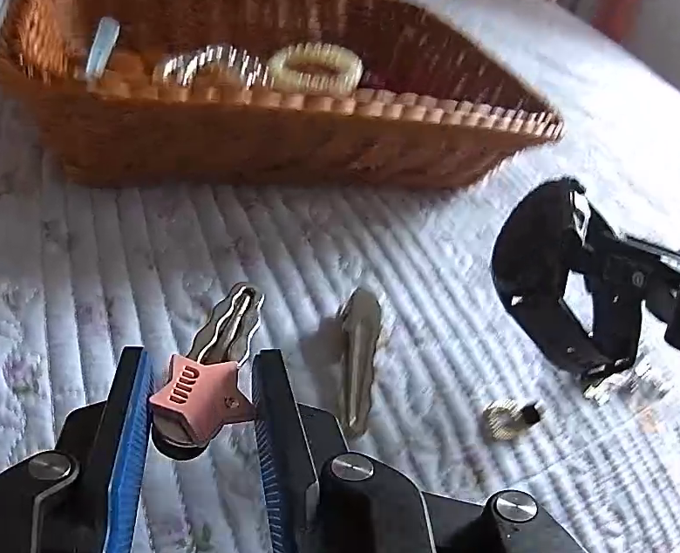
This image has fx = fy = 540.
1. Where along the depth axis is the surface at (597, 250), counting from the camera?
Measured from the camera, the surface at (597, 250) is 7.3in away.
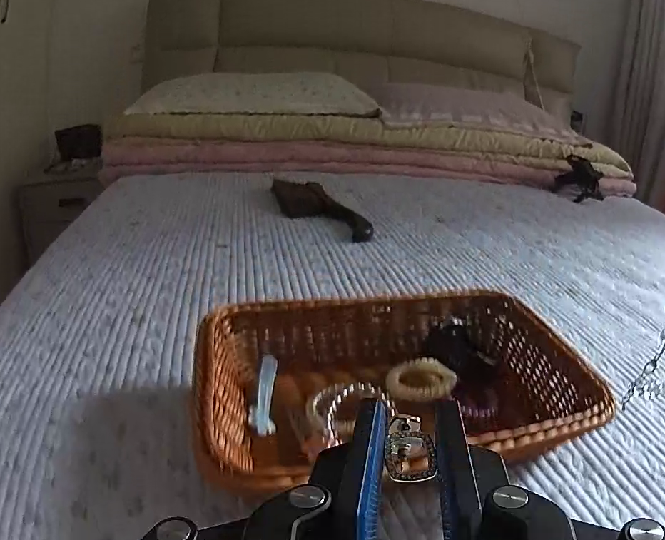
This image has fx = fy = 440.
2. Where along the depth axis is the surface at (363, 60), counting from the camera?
Measured from the camera, the surface at (363, 60) is 62.0in away.
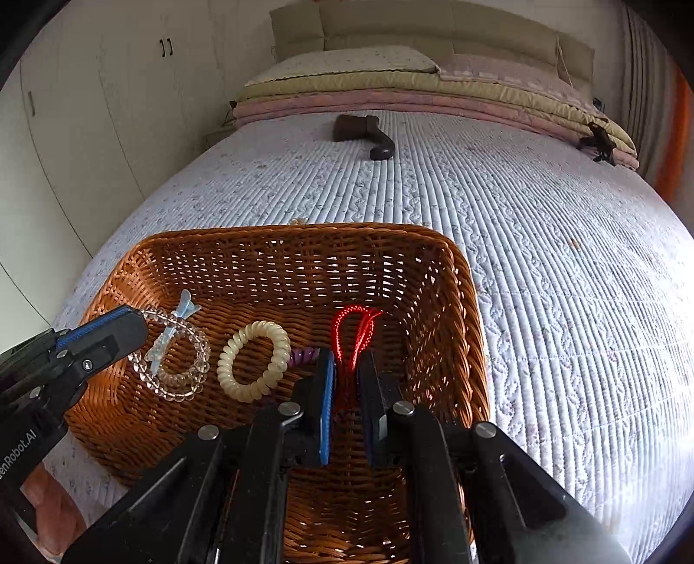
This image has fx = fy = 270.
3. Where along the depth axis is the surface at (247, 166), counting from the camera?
Measured from the camera, the surface at (247, 166) is 18.0in away.
